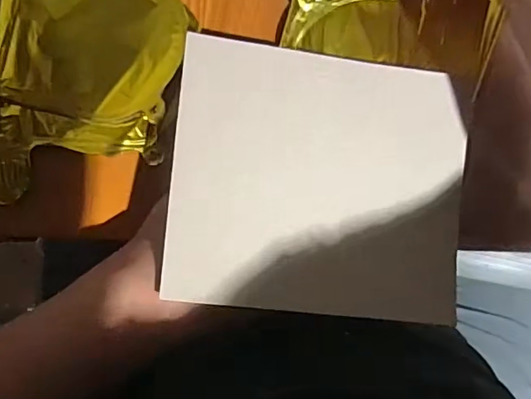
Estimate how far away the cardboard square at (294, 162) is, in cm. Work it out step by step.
Edges: (171, 168), (459, 196)
Real size ≈ 18.5 cm
Apparent size = √((459 - 171)² + (196 - 168)²) = 289 px
Focal length ≈ 500 px
Depth = focal length × real size / apparent size = 500 × 18.5 / 289 = 32.0 cm
